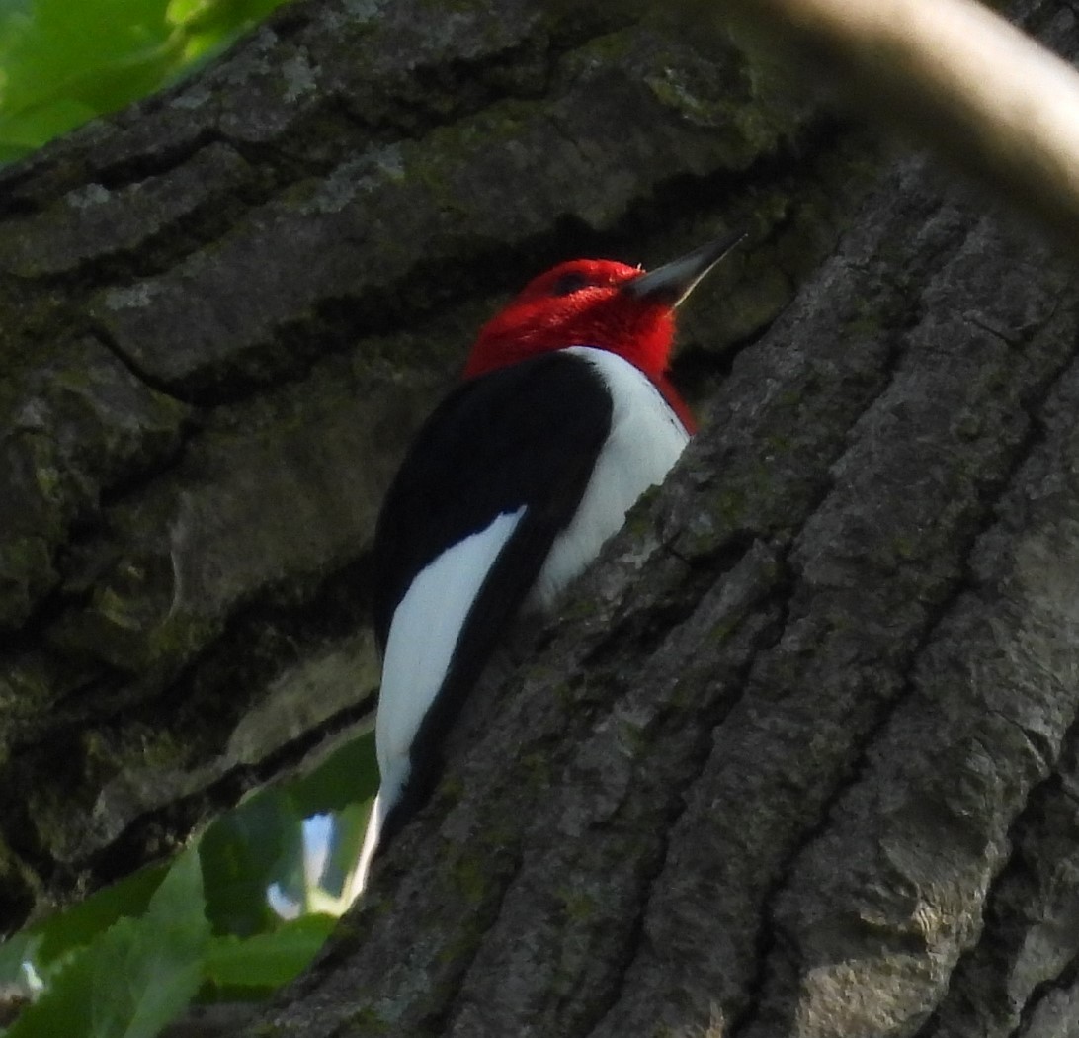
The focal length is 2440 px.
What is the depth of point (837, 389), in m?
0.481
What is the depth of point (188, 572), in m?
0.556
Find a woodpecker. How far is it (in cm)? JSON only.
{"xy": [518, 492], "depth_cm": 64.0}
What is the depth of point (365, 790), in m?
0.657
